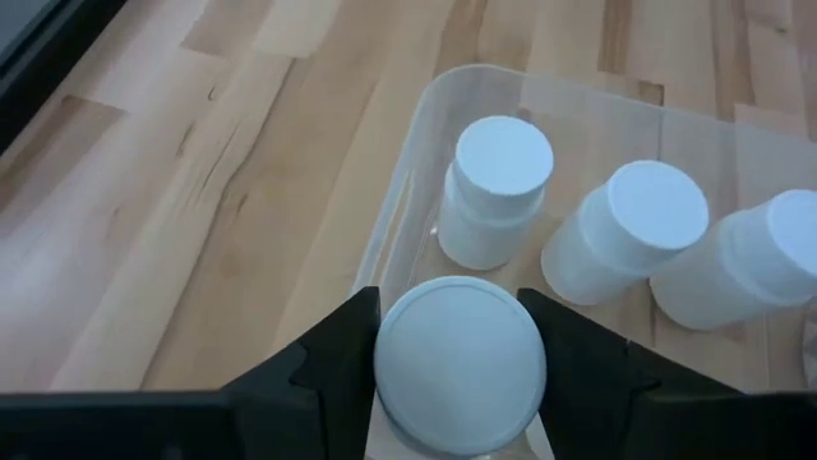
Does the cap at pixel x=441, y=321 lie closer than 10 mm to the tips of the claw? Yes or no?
no
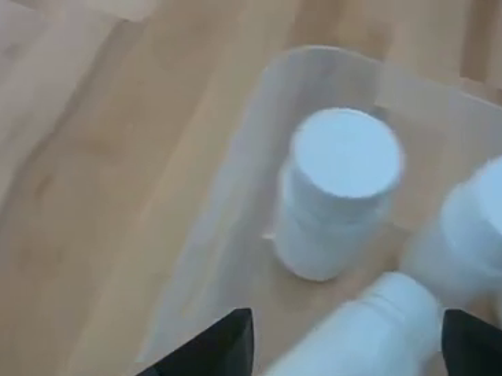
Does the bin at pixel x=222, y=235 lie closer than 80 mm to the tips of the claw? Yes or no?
no
